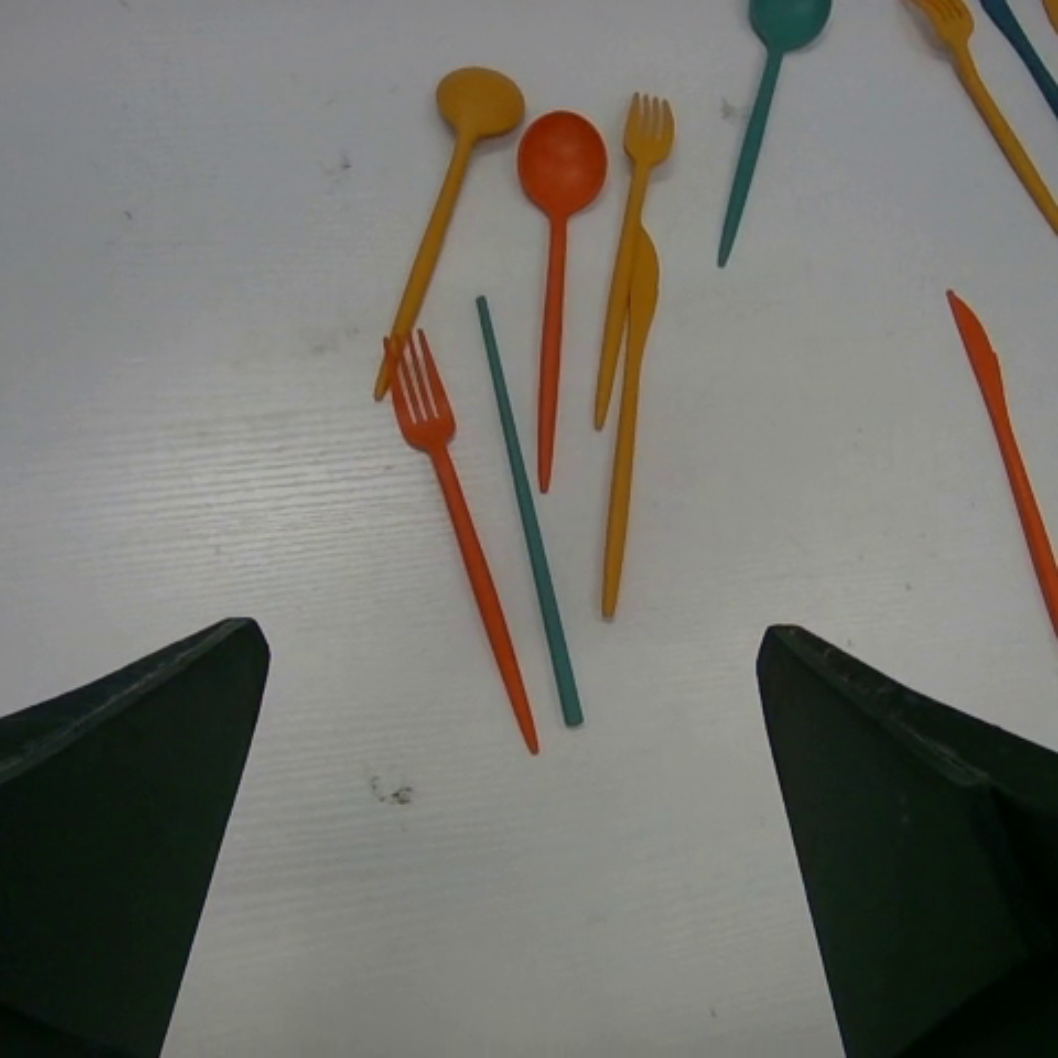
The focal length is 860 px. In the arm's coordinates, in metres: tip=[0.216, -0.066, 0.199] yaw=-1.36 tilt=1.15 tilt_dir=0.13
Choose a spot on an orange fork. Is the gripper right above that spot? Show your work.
Orange fork: at (422, 397)
Going straight down, the gripper lands at: (450, 714)
Error right in the image ≈ -0.015 m
Error up in the image ≈ 0.129 m
Image right, in the arm's axes = (cos(yaw), sin(yaw)) = (cos(-1.36), sin(-1.36)) = (0.209, -0.978)
Image up, in the arm's axes = (-sin(yaw), cos(yaw)) = (0.978, 0.209)
Move = error right * image right + error up * image up = -0.015 * (0.209, -0.978) + 0.129 * (0.978, 0.209) = (0.123, 0.042) m
Goal = tip + move = (0.216, -0.066) + (0.123, 0.042) = (0.339, -0.024) m
Length of the move = sqrt(0.123^2 + 0.042^2) = 0.130 m
Lined up (within 0.02 m)? 0.130 >= 0.02, so no
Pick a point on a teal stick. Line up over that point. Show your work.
Teal stick: at (563, 671)
Going straight down, the gripper lands at: (450, 714)
Error right in the image ≈ 0.044 m
Error up in the image ≈ 0.017 m
Image right, in the arm's axes = (cos(yaw), sin(yaw)) = (cos(-1.36), sin(-1.36)) = (0.209, -0.978)
Image up, in the arm's axes = (-sin(yaw), cos(yaw)) = (0.978, 0.209)
Move = error right * image right + error up * image up = 0.044 * (0.209, -0.978) + 0.017 * (0.978, 0.209) = (0.026, -0.039) m
Goal = tip + move = (0.216, -0.066) + (0.026, -0.039) = (0.242, -0.105) m
Length of the move = sqrt(0.026^2 + (-0.039)^2) = 0.047 m
Lined up to begin with (within 0.02 m)? 0.047 >= 0.02, so no
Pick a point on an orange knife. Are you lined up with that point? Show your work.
Orange knife: at (975, 340)
Going straight down, the gripper lands at: (450, 714)
Error right in the image ≈ 0.245 m
Error up in the image ≈ 0.179 m
Image right, in the arm's axes = (cos(yaw), sin(yaw)) = (cos(-1.36), sin(-1.36)) = (0.209, -0.978)
Image up, in the arm's axes = (-sin(yaw), cos(yaw)) = (0.978, 0.209)
Move = error right * image right + error up * image up = 0.245 * (0.209, -0.978) + 0.179 * (0.978, 0.209) = (0.226, -0.202) m
Goal = tip + move = (0.216, -0.066) + (0.226, -0.202) = (0.442, -0.268) m
Length of the move = sqrt(0.226^2 + (-0.202)^2) = 0.303 m
Lined up (within 0.02 m)? 0.303 >= 0.02, so no
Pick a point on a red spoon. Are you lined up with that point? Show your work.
Red spoon: at (563, 159)
Going straight down, the gripper lands at: (450, 714)
Error right in the image ≈ 0.041 m
Error up in the image ≈ 0.242 m
Image right, in the arm's axes = (cos(yaw), sin(yaw)) = (cos(-1.36), sin(-1.36)) = (0.209, -0.978)
Image up, in the arm's axes = (-sin(yaw), cos(yaw)) = (0.978, 0.209)
Move = error right * image right + error up * image up = 0.041 * (0.209, -0.978) + 0.242 * (0.978, 0.209) = (0.245, 0.010) m
Goal = tip + move = (0.216, -0.066) + (0.245, 0.010) = (0.461, -0.056) m
Length of the move = sqrt(0.245^2 + 0.010^2) = 0.245 m
Lined up (within 0.02 m)? 0.245 >= 0.02, so no
